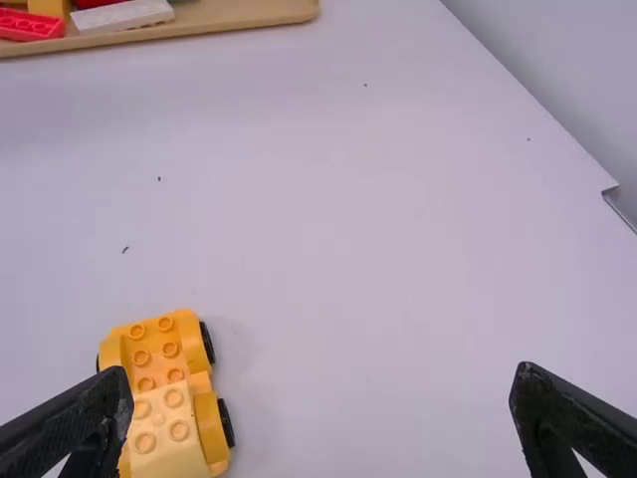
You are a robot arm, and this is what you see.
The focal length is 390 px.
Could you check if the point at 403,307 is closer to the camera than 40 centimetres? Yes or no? yes
